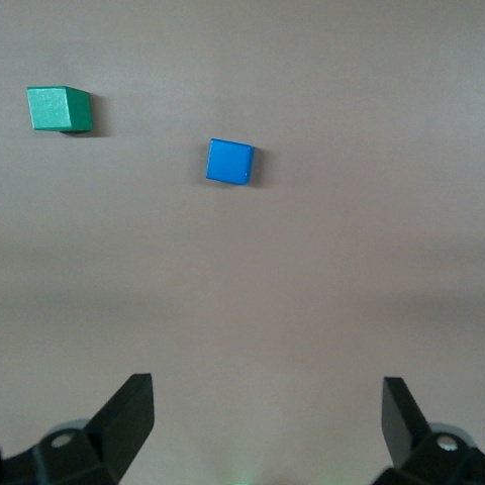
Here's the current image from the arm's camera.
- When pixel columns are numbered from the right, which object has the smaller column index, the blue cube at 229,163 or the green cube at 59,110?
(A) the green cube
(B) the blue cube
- (B) the blue cube
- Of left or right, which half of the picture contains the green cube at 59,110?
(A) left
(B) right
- (A) left
